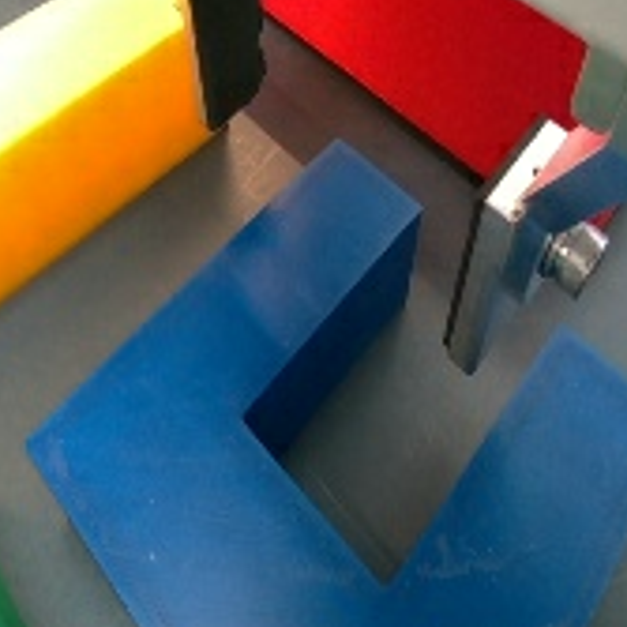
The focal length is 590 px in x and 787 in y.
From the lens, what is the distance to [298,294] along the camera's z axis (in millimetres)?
140

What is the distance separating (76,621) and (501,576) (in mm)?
95

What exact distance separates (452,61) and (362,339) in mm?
74

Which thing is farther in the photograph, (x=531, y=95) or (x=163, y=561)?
(x=531, y=95)

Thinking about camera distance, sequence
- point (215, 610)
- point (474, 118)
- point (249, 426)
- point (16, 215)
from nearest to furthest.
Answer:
point (215, 610), point (249, 426), point (16, 215), point (474, 118)

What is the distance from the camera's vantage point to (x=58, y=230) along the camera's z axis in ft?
0.584

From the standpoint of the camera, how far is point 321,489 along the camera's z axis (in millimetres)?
150

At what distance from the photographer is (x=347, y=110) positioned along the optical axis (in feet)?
0.710

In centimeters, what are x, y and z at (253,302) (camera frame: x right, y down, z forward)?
(-1.4, -0.2, 13.9)

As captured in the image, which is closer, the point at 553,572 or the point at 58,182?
the point at 553,572

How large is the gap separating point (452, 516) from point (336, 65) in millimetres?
154

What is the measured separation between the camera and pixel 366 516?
14.7 centimetres

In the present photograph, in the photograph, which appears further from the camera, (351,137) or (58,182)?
(351,137)

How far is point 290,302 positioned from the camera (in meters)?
0.139

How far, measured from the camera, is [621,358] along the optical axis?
0.169 metres

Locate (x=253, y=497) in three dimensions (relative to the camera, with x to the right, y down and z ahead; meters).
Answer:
(-0.012, 0.028, 0.116)

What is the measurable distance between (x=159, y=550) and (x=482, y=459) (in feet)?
0.217

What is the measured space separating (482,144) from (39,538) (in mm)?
155

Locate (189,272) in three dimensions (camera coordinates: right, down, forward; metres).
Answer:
(-0.038, -0.010, 0.181)

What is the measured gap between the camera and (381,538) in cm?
14.4

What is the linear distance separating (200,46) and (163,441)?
85mm

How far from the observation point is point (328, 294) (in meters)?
0.140

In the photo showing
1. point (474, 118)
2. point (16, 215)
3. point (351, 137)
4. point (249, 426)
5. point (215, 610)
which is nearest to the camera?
point (215, 610)
